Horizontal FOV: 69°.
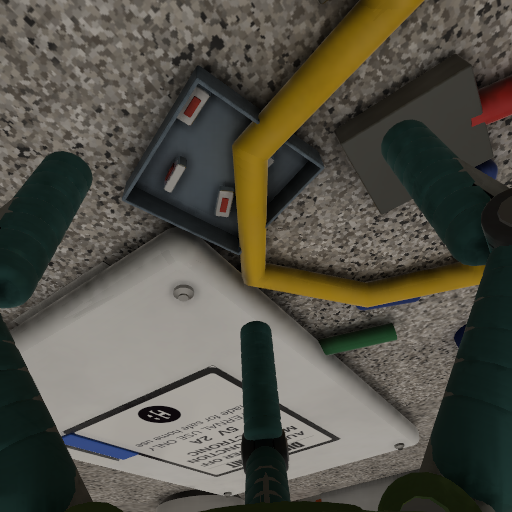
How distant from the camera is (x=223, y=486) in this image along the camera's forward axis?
2.864 ft

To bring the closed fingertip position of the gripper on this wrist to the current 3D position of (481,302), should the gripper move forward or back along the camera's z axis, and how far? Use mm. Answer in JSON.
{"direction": "back", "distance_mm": 66}

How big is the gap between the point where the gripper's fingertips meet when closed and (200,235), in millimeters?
218

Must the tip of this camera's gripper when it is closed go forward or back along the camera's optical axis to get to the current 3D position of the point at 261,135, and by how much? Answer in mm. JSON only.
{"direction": "forward", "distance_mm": 141}

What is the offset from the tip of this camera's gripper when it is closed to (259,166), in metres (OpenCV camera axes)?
(0.007, -0.060, 0.158)

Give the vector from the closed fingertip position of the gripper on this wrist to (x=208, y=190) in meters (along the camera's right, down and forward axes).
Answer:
(-0.039, -0.050, 0.205)

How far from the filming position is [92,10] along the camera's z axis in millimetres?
236

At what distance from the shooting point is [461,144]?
0.977 ft

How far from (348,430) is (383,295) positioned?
37.0cm

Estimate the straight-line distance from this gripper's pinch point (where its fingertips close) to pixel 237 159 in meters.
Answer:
0.170

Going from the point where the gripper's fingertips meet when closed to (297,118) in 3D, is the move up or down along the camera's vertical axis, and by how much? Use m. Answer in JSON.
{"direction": "up", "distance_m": 0.088}

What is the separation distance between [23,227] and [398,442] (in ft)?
2.760

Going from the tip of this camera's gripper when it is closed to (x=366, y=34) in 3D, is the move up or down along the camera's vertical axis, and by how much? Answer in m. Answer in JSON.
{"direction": "up", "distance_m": 0.127}

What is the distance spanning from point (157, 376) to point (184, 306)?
15.2 cm

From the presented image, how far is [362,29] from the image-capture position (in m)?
0.227

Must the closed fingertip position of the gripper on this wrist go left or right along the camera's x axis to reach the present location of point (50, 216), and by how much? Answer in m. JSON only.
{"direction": "left", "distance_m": 0.044}

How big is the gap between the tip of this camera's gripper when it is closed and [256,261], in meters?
0.233

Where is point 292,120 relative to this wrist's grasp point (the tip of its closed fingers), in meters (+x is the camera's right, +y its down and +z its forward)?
(0.030, -0.086, 0.133)

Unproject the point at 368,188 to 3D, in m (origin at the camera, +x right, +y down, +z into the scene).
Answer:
(0.097, -0.058, 0.321)

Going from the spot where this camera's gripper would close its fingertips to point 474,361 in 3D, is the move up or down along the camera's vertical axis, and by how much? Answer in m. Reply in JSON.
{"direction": "down", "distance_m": 0.025}
